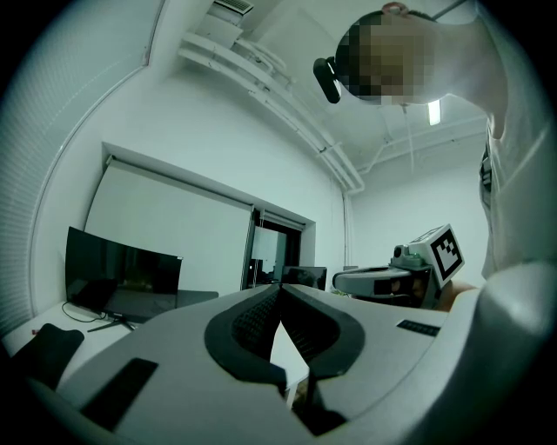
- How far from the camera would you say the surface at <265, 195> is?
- About 127.4 cm.
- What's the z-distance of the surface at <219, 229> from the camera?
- About 107.7 cm.
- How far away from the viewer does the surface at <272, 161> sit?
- About 143.1 cm.
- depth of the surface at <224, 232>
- About 110.3 cm.
